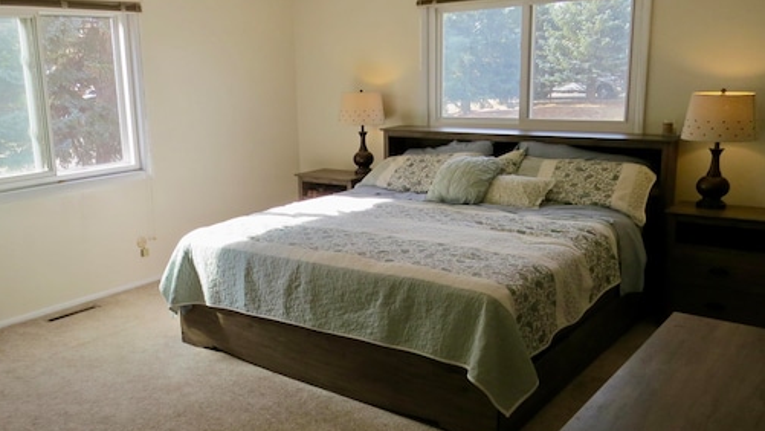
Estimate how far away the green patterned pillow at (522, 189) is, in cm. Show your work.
Edges: (488, 188), (547, 194)
True size ≈ 33.4 cm
Size in pixels = √((547 − 488)² + (194 − 188)²) = 59 px
Focal length ≈ 680 px
Distance from the camera = focal length × true size / size in pixels = 680 × 33.4 / 59 = 384.9 cm
